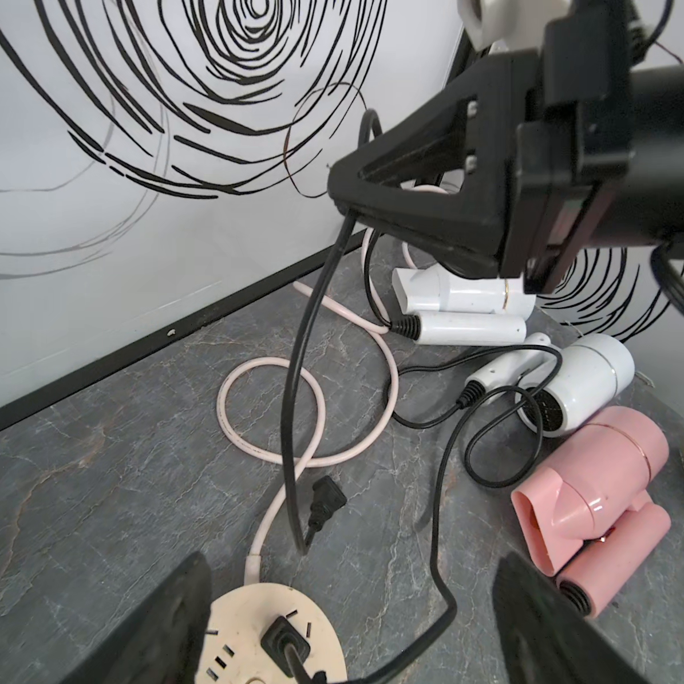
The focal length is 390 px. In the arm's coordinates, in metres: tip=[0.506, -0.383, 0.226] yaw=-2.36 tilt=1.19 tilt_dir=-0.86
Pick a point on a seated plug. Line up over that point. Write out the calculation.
Seated plug: at (282, 639)
Where the gripper would land: (298, 644)
Gap right in the picture ~ -0.010 m
Gap up in the picture ~ 0.001 m
Picture right, in the arm's axes = (cos(yaw), sin(yaw)) = (cos(-2.36), sin(-2.36)) = (-0.710, -0.704)
Picture up, in the arm's axes = (-sin(yaw), cos(yaw)) = (0.704, -0.710)
Move = gap right * picture right + gap up * picture up = -0.010 * (-0.710, -0.704) + 0.001 * (0.704, -0.710) = (0.008, 0.006) m
New position = tip + move = (0.506, -0.383) + (0.008, 0.006) = (0.514, -0.377) m
Distance to move = sqrt(0.008**2 + 0.006**2) = 0.010 m
Lined up before moving (within 0.02 m)? 0.010 < 0.02, so yes
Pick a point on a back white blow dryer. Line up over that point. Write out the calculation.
Back white blow dryer: at (457, 297)
Where the gripper would land: (298, 644)
Gap right in the picture ~ 0.146 m
Gap up in the picture ~ 0.293 m
Picture right, in the arm's axes = (cos(yaw), sin(yaw)) = (cos(-2.36), sin(-2.36)) = (-0.710, -0.704)
Picture up, in the arm's axes = (-sin(yaw), cos(yaw)) = (0.704, -0.710)
Move = gap right * picture right + gap up * picture up = 0.146 * (-0.710, -0.704) + 0.293 * (0.704, -0.710) = (0.103, -0.311) m
New position = tip + move = (0.506, -0.383) + (0.103, -0.311) = (0.609, -0.694) m
Distance to move = sqrt(0.103**2 + (-0.311)**2) = 0.328 m
Lined up before moving (within 0.02 m)? 0.328 >= 0.02, so no
